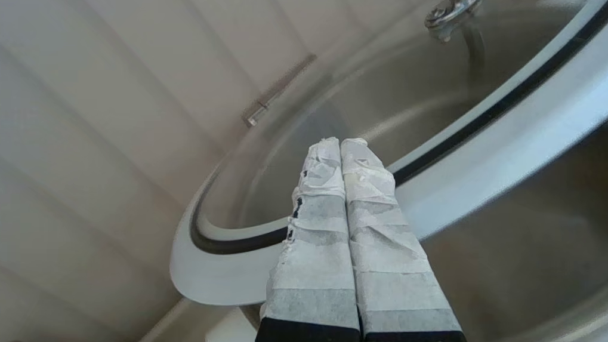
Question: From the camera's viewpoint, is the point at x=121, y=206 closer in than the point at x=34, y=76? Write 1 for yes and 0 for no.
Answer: 0

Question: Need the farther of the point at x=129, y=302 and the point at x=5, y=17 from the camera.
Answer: point at x=129, y=302

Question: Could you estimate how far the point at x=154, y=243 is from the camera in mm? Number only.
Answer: 437

